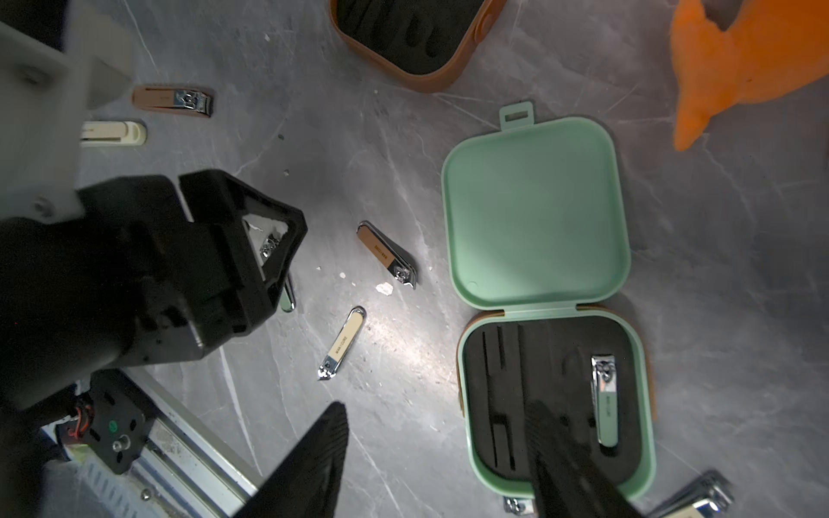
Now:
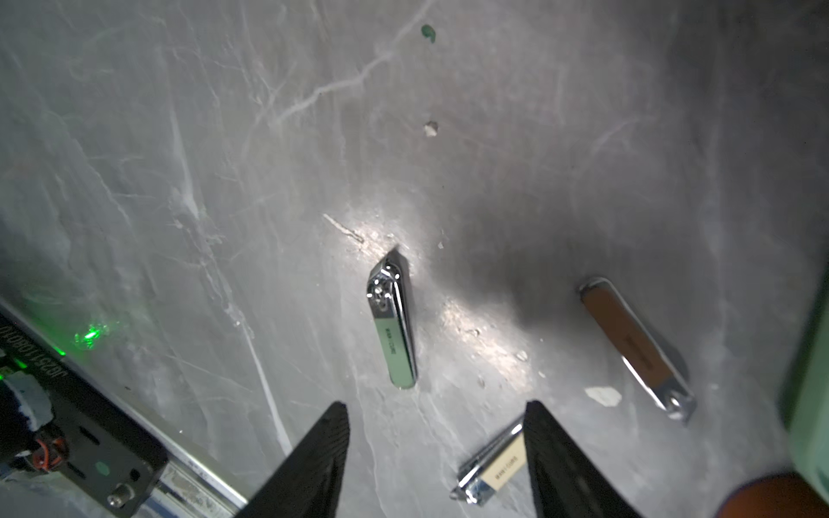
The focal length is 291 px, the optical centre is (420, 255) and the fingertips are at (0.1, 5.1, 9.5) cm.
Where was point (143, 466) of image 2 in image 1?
[139, 415]
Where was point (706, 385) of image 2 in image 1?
[426, 268]
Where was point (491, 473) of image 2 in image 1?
[333, 350]
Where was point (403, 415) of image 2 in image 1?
[292, 333]
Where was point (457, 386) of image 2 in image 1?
[315, 304]
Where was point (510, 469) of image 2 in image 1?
[343, 345]
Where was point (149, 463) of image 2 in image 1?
[143, 414]
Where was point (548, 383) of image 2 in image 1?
[357, 289]
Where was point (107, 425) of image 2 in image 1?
[121, 389]
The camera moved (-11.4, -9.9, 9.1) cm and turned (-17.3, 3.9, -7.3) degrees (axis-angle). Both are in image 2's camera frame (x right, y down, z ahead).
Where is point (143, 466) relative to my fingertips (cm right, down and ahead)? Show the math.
In image 1: (139, 415)
Lens distortion: small
Without the rotation = (139, 415) rotated by (17.3, -3.9, 7.3) degrees = (116, 286)
Shift in y = 286 - 466 = -180 px
Pixels from centre = 286 - 255 = 31 px
Depth = (focal length · move down - pixels from centre · move ahead) / shift = (291 · (-9.9) - 31 · 9.1) / (-180) = (-2880.9 - 282.1) / (-180) = -3163 / (-180) = 17.6 cm
Right of the camera ≈ -16.8 cm
Down from the camera ≈ 12.0 cm
From the fingertips = (right, down, depth) - fingertips = (-16.8, 12.0, 17.6) - (0.1, 5.1, 9.5) = (-16.9, 6.9, 8.1) cm
Between the fingers? no
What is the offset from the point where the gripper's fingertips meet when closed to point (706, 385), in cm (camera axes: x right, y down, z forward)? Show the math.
In image 1: (426, 268)
Lens distortion: small
Without the rotation = (426, 268) rotated by (17.3, -3.9, 7.3) degrees = (410, 178)
Shift in x = 410 - 706 = -296 px
Pixels from centre = 410 - 420 = -10 px
Depth = (focal length · move right - pixels from centre · move ahead) / shift = (291 · (-11.4) - (-10) · 9.1) / (-296) = (-3317.4 - (-91)) / (-296) = -3226.4 / (-296) = 10.9 cm
Right of the camera ≈ 10.7 cm
Down from the camera ≈ 4.6 cm
From the fingertips = (right, down, depth) - fingertips = (10.7, 4.6, 10.9) - (0.1, 5.1, 9.5) = (10.6, -0.5, 1.4) cm
Between the fingers? no
